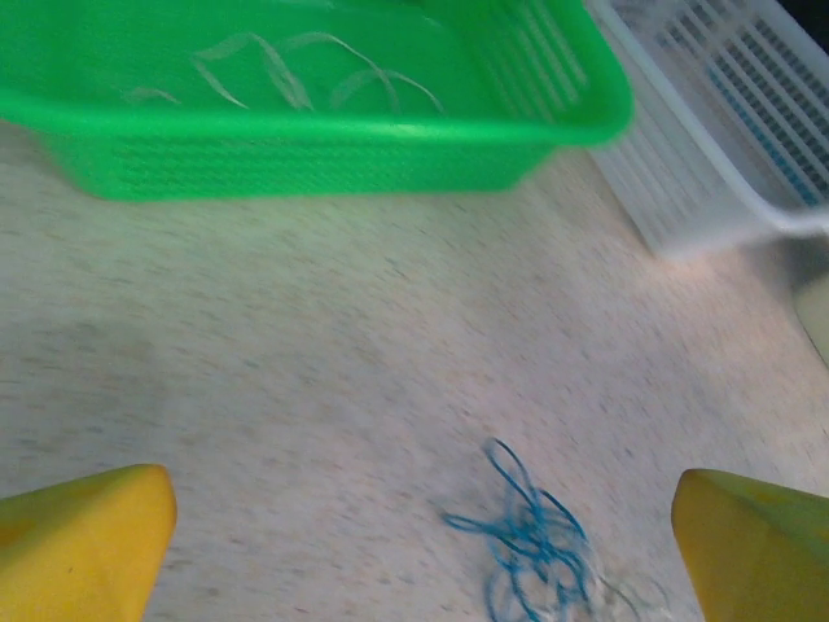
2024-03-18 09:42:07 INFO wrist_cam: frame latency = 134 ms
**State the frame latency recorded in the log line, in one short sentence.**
The recorded frame latency is 134 ms.

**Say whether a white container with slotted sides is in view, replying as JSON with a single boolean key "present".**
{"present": true}

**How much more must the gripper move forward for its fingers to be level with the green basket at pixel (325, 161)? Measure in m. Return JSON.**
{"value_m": 0.215}

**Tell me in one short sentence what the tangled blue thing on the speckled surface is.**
It looks like a loose tangle of string or thread.

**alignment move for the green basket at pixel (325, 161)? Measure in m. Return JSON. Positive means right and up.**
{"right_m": -0.054, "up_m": 0.020}

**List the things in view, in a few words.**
Two plastic baskets, tangled strings, yellow gripper fingers

